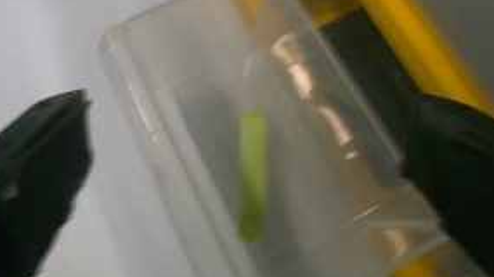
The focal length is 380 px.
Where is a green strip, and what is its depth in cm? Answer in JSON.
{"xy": [253, 173], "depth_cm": 19.6}
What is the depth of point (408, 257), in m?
0.119
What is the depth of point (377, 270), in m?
0.118
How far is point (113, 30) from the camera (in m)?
0.142
